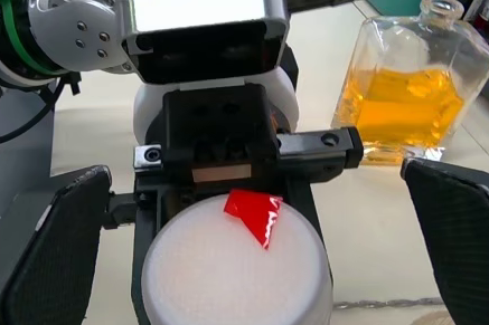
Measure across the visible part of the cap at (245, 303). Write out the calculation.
Physical span ≈ 3.7 cm
Endpoints: (144, 303), (331, 303)
Apparent span = 331 - 144 = 187 px
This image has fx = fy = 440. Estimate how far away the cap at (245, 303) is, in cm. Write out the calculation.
Depth = focal length × physical span / apparent span = 440 × 3.7 / 187 = 8.7 cm
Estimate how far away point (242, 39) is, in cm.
10.3
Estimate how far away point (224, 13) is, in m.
0.093
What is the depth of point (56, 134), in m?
0.384
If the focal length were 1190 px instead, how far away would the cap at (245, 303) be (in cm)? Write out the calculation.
Depth = focal length × physical span / apparent span = 1190 × 3.7 / 187 = 23.5 cm
